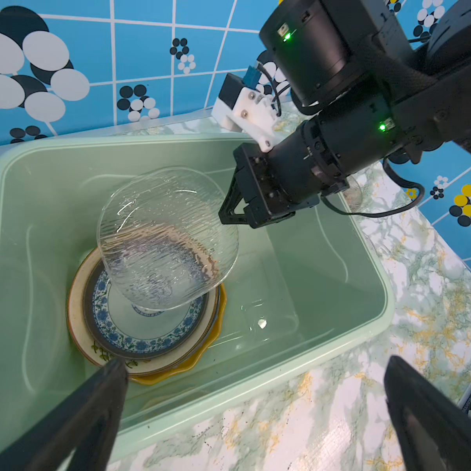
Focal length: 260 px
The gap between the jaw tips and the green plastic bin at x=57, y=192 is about two hundred ninety-three millimetres.
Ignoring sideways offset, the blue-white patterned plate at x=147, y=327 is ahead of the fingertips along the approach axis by one hundred eighty-eight millimetres.
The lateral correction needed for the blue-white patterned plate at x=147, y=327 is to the left.
